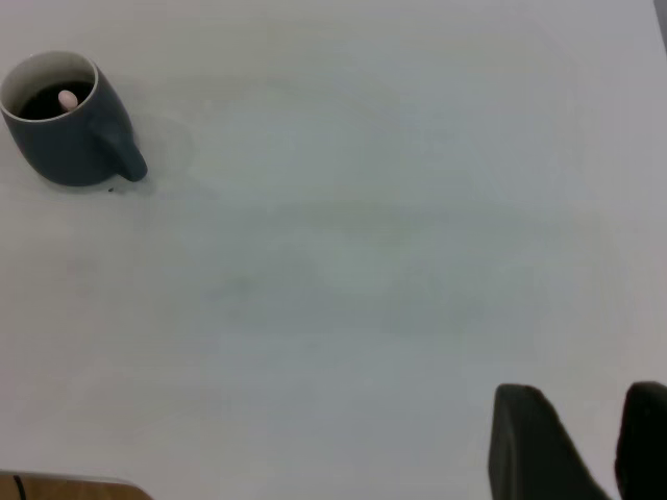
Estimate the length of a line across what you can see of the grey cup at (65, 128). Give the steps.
True size: about 9.1 cm
Edge pixels: (21, 150), (120, 101)
Size in the image = sqrt((120 - 21)^2 + (150 - 101)^2) = 110 px
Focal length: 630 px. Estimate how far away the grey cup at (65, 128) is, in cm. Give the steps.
Distance from the camera = focal length * true size / size in the image = 630 * 9.1 / 110 = 52.1 cm
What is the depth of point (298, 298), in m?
0.52
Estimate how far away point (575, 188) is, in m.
0.57
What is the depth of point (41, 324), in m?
0.51
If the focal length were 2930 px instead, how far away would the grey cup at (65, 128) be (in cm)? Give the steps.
Distance from the camera = focal length * true size / size in the image = 2930 * 9.1 / 110 = 242.4 cm
